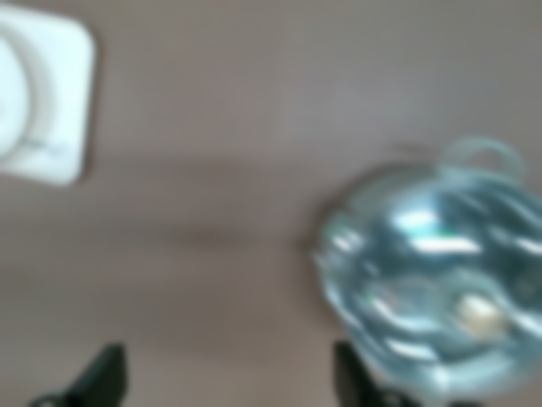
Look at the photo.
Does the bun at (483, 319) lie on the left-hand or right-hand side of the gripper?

right

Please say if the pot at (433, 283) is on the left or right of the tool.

right

